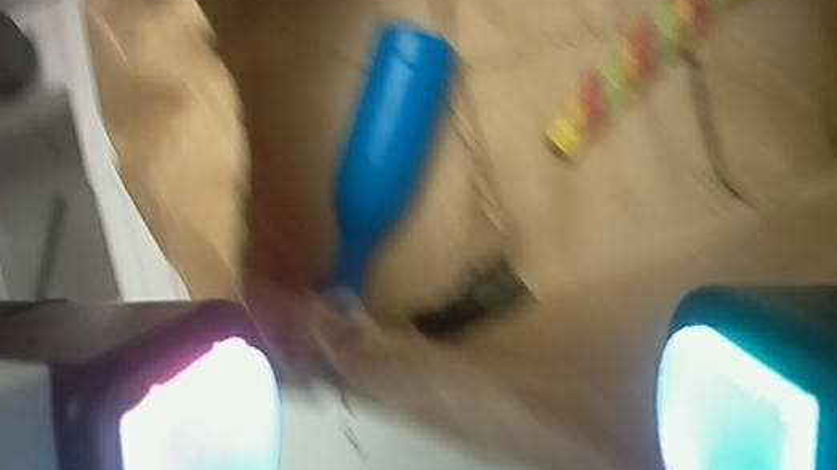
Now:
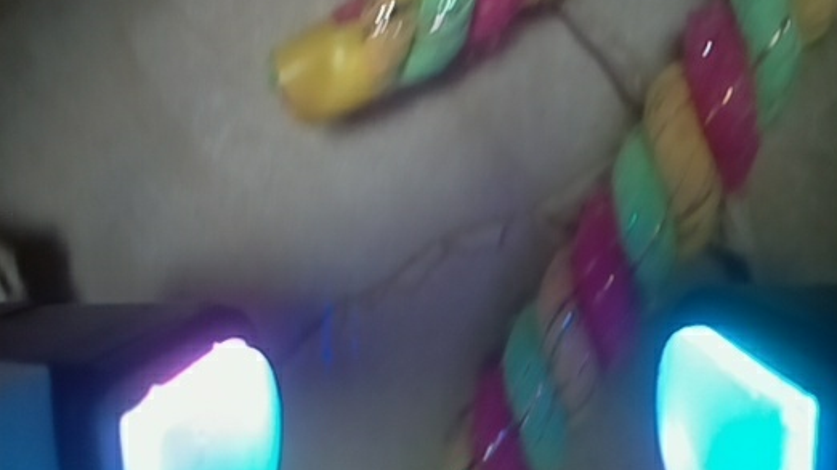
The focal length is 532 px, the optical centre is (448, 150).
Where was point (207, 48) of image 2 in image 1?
out of view
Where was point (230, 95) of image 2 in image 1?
out of view
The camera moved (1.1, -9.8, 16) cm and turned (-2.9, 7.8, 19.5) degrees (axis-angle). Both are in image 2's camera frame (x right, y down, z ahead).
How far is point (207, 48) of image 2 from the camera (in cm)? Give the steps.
In image 1: out of view, so can't triangulate
Depth by eye ≈ 8.5 cm
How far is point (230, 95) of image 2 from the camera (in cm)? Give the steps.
In image 1: out of view, so can't triangulate
Depth by eye ≈ 8.6 cm
